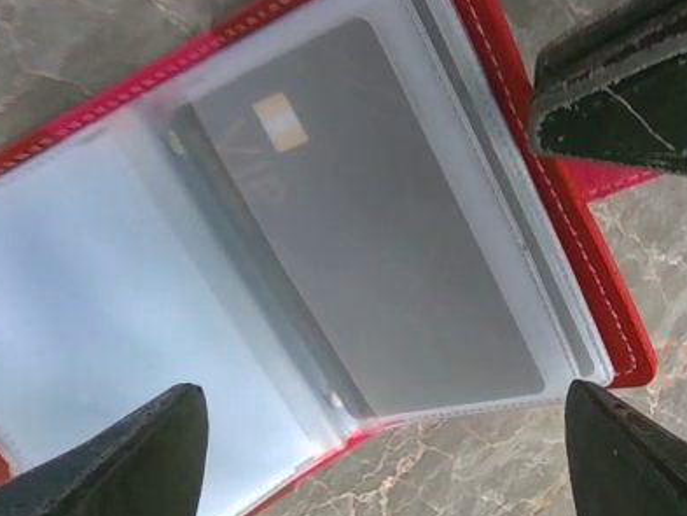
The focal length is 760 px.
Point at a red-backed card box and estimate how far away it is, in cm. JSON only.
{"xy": [285, 231], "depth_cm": 16.3}
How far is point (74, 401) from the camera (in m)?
0.162
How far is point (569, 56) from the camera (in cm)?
12.2
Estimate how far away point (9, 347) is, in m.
0.155
